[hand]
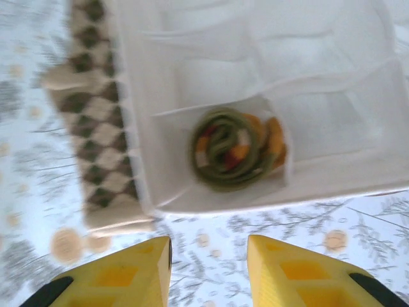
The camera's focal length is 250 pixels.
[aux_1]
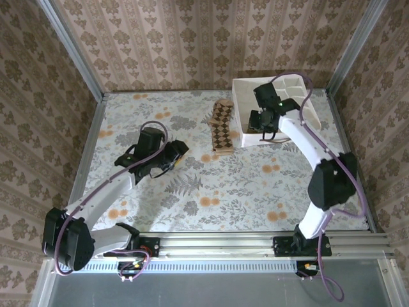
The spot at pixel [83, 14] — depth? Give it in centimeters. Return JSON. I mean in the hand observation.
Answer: {"answer_cm": 27.7}
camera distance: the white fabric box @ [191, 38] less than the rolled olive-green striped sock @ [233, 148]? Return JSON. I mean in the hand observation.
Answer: {"answer": false}
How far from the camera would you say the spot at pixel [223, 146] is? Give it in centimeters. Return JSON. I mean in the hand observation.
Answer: {"answer_cm": 15.8}
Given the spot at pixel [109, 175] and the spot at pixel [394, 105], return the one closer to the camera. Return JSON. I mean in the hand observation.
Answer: {"answer": "spot at pixel [394, 105]"}
